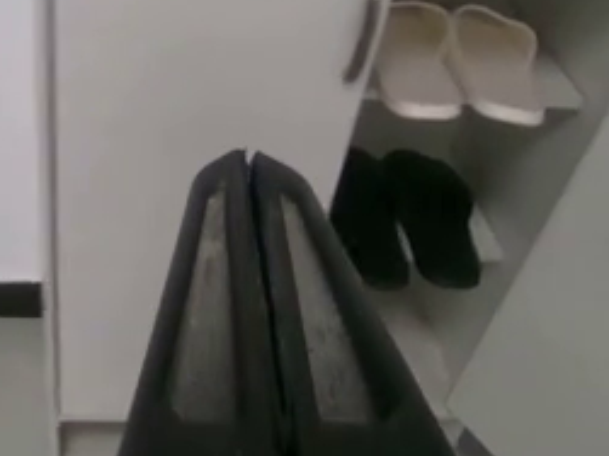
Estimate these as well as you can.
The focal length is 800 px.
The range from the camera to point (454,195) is 67 centimetres.
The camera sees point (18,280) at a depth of 77 centimetres.
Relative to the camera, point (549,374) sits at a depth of 62 centimetres.
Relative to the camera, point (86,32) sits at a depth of 38 centimetres.
